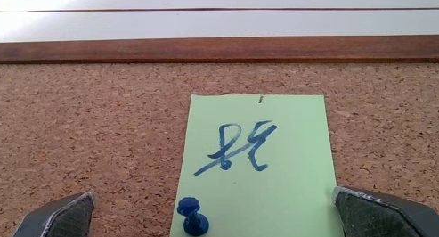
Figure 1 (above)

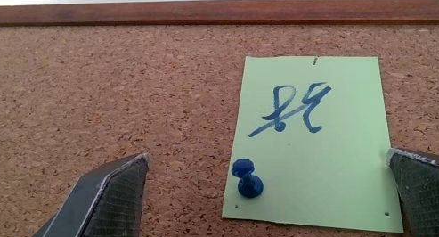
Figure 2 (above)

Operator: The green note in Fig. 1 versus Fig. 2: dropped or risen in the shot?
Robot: Dropped.
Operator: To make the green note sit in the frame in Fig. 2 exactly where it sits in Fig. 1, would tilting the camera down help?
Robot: No.
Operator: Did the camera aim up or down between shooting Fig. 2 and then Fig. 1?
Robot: Up.
